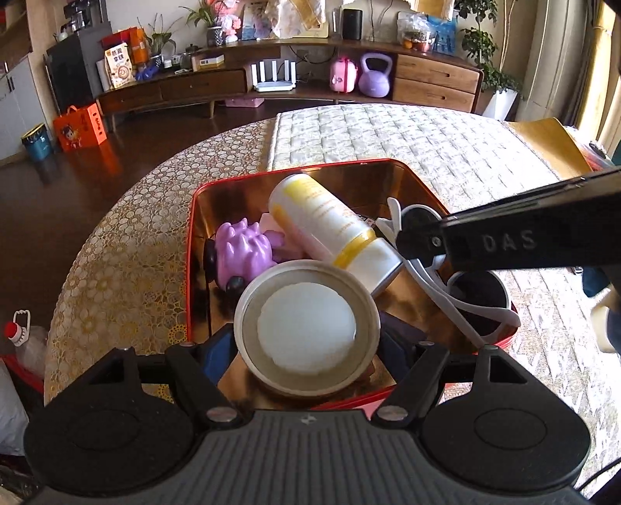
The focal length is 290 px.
Operator: How far from the camera would you say the point at x=482, y=324 is? In cm, please.
Robot: 14.6 centimetres
Operator: Which has more distance from the camera: the point at x=463, y=348 or the point at x=349, y=107?
Robot: The point at x=349, y=107
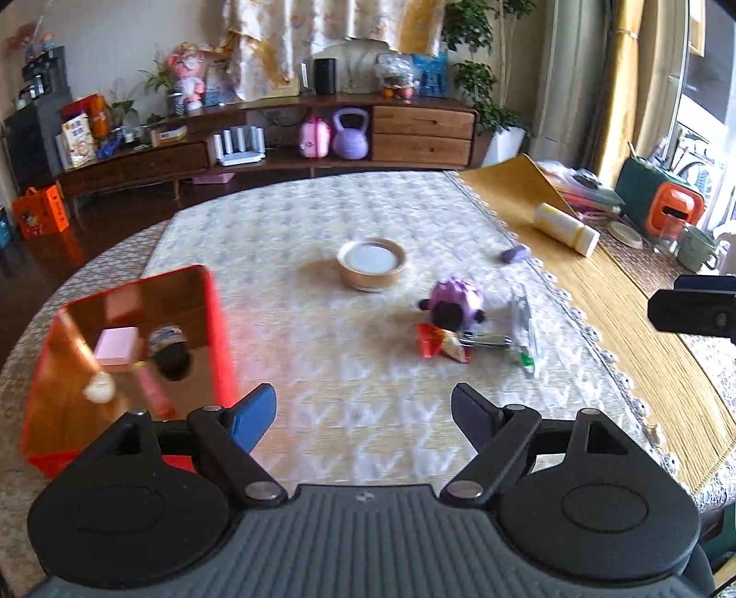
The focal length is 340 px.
Operator: How far from the camera would you say the point at x=588, y=175 is? In cm, please.
Robot: 58.0 centimetres
Operator: Which has more distance from the camera: the point at x=251, y=381 or the point at x=249, y=146?
Robot: The point at x=249, y=146
